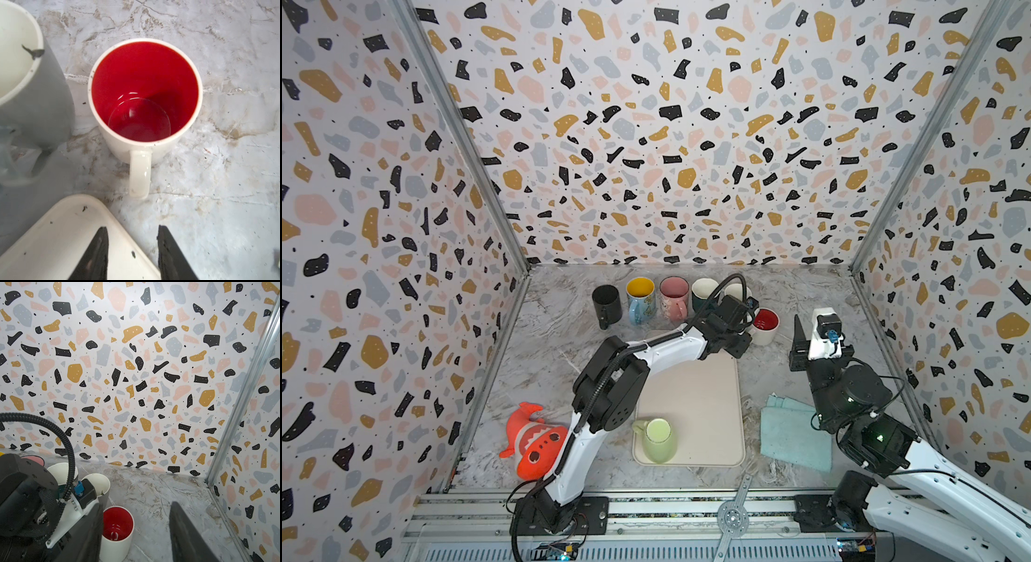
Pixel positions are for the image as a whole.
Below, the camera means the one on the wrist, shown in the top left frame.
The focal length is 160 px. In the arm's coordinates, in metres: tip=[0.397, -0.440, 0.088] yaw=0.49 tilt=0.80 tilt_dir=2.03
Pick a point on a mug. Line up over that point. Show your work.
Mug: at (144, 97)
Going straight down, the gripper lands at: (130, 224)
Offset right in the image ≈ 0.014 m
Offset up in the image ≈ 0.125 m
Image right, in the arm's axes = (cos(yaw), sin(yaw)) = (cos(0.49), sin(0.49)) = (0.882, 0.471)
Image up, in the arm's axes = (-sin(yaw), cos(yaw)) = (-0.471, 0.882)
Move = offset right × image right + offset up × image up = 0.014 × (0.882, 0.471) + 0.125 × (-0.471, 0.882) = (-0.047, 0.117) m
Target = tip + move = (0.397, -0.440) + (-0.047, 0.117) = (0.350, -0.323) m
Length of the move = √((-0.047)² + 0.117²) = 0.126 m
Already lined up (within 0.02 m)? 0.126 ≥ 0.02, so no
